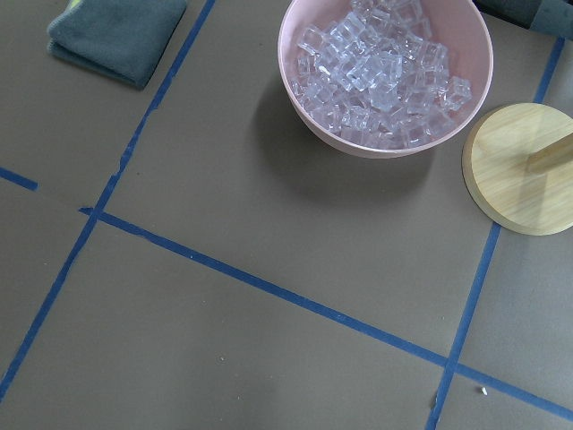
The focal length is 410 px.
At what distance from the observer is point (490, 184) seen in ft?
1.466

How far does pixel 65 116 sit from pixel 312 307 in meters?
0.344

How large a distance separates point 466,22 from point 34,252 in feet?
1.620

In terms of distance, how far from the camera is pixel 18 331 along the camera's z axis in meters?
0.414

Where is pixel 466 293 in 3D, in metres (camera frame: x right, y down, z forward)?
(0.188, 0.084, 0.434)

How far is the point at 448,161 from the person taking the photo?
18.26 inches

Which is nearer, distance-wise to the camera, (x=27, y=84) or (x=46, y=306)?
(x=46, y=306)

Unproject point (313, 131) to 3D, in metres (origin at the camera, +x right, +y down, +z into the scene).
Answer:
(0.025, -0.079, 0.396)

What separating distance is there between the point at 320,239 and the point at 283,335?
10.6cm

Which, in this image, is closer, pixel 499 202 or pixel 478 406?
pixel 478 406

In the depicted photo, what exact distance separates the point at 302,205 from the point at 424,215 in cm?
13.4

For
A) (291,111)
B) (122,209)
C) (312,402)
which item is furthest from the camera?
(291,111)

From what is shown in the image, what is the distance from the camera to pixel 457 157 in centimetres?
46.5

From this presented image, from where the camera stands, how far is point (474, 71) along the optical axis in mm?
398

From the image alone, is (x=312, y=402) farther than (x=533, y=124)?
No

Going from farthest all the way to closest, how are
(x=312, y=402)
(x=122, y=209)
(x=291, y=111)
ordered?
1. (x=291, y=111)
2. (x=122, y=209)
3. (x=312, y=402)

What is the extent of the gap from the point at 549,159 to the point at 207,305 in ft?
1.240

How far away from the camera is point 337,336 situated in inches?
16.61

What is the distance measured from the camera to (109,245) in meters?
0.434

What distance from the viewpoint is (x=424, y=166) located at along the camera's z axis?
462mm

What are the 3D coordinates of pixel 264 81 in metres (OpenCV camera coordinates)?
(-0.027, -0.152, 0.477)

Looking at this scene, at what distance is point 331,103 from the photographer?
415mm

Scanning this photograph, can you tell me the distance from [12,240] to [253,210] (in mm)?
253
